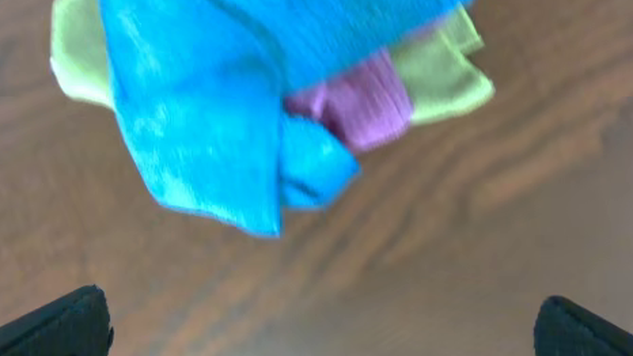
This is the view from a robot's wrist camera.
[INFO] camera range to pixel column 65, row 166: 32.6 centimetres
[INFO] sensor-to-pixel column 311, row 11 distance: 24.6 centimetres
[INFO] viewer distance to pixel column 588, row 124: 28.7 centimetres
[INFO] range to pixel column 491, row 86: 28.6 centimetres
